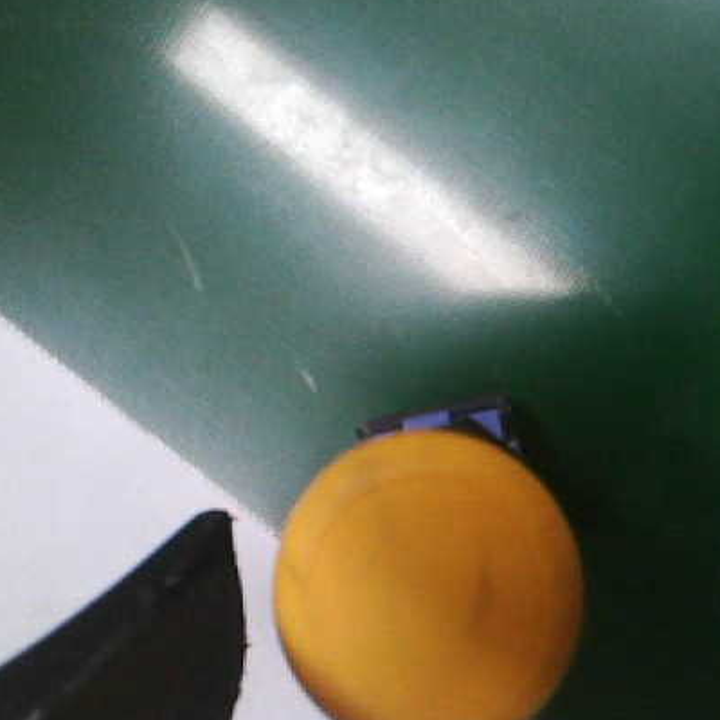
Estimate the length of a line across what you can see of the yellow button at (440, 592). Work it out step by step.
True size: about 3.5 cm
Opposite edges: (276, 592), (582, 592)
Size in pixels = 582 - 276 = 306 px
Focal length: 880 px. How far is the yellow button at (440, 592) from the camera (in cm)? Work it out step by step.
Depth = focal length * true size / size in pixels = 880 * 3.5 / 306 = 10.1 cm
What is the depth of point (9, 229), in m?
0.19
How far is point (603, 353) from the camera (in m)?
0.18
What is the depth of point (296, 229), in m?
0.18
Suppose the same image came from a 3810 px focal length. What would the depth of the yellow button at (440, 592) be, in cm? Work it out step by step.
Depth = focal length * true size / size in pixels = 3810 * 3.5 / 306 = 43.6 cm
